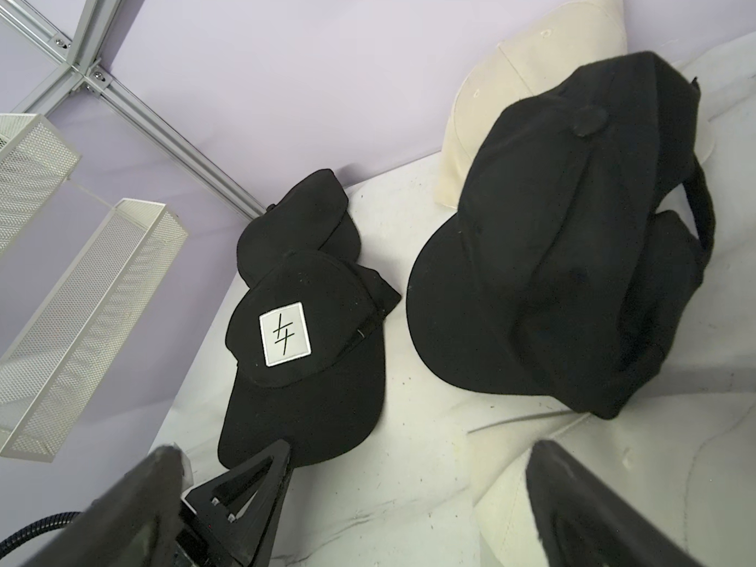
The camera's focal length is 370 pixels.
What's the camera's distance to the black cap located at (304, 334)?
Options: 14.7 inches | 6.8 inches
Answer:
14.7 inches
Is the tool tip left of the black cap located at (304, 334)?
Options: Yes | No
Answer:
No
